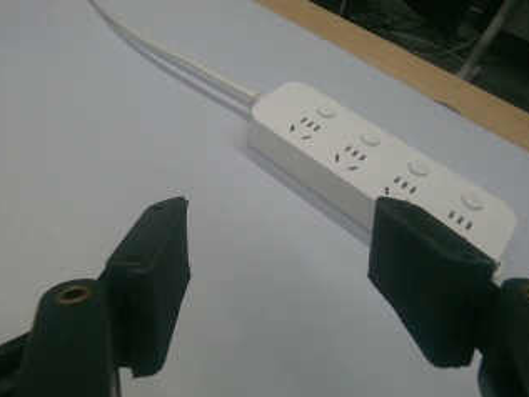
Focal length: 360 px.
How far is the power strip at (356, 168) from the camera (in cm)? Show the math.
True size ~ 19.8 cm
Edges: (254, 106), (501, 255)
Size in the image = sqrt((501 - 254)**2 + (255 - 106)**2) = 288 px
Distance from the camera = focal length * true size / size in the image = 360 * 19.8 / 288 = 24.8 cm
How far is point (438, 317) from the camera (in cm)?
7.6
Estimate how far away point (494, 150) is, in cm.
33.1
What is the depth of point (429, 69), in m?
0.44
